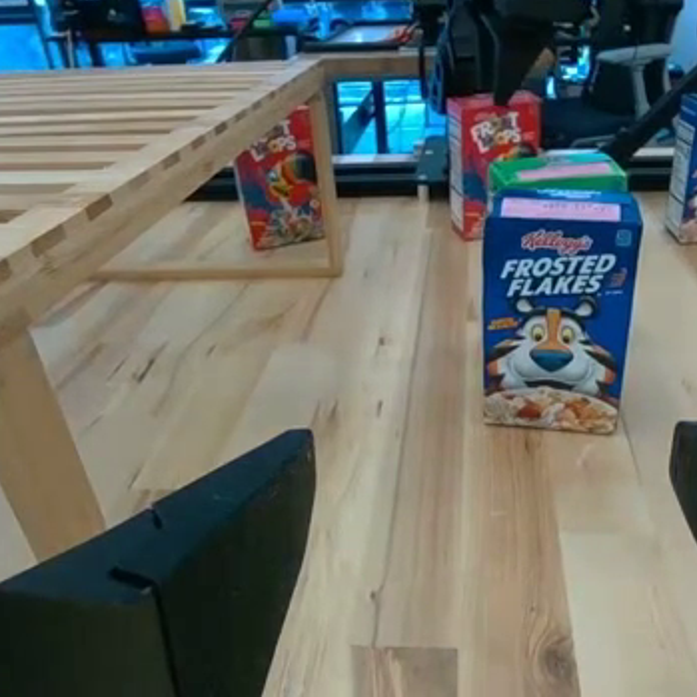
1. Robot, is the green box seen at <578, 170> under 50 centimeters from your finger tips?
yep
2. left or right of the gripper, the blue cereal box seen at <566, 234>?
right
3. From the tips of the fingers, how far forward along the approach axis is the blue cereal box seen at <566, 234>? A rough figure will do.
22 centimeters
